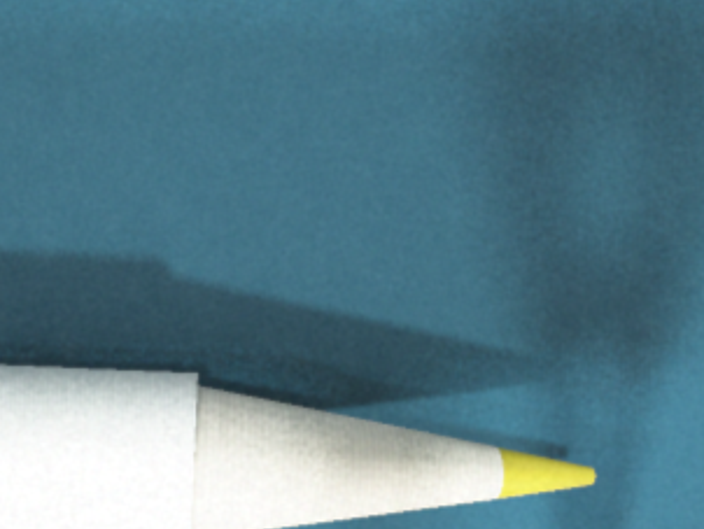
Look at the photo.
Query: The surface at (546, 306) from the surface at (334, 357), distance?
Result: 2.1 cm
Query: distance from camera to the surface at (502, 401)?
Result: 8.9 cm
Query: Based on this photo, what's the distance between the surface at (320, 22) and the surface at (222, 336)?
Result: 3.0 cm
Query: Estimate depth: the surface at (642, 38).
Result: 7.3 cm
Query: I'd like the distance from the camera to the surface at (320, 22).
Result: 6.9 cm
